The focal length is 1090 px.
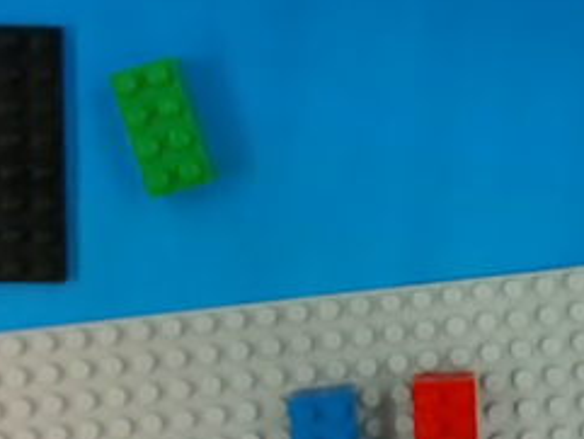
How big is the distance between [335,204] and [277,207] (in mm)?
15

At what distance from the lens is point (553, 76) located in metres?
0.27

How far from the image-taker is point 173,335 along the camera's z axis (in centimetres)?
28.8

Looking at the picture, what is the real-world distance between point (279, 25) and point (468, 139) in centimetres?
5.6

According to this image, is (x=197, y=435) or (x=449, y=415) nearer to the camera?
(x=449, y=415)

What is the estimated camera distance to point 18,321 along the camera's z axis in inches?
11.62

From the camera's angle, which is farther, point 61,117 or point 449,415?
point 61,117

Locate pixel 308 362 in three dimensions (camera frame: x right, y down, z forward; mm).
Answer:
(4, 37, 285)

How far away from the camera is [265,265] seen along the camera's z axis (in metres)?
0.29

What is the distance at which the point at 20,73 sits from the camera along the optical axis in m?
0.29

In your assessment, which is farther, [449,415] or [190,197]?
[190,197]

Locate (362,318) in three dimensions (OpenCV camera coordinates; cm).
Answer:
(1.8, 2.6, 28.3)

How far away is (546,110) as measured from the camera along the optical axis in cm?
27.3

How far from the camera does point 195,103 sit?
11.20 inches

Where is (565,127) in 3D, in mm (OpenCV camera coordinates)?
(69, -24, 273)

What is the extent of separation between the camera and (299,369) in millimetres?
284

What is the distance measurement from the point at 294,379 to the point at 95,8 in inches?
4.18

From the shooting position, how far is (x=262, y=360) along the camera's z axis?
11.29 inches

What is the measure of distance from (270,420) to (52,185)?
0.08 meters

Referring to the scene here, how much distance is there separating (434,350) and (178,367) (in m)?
0.07

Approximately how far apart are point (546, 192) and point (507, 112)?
0.075 feet
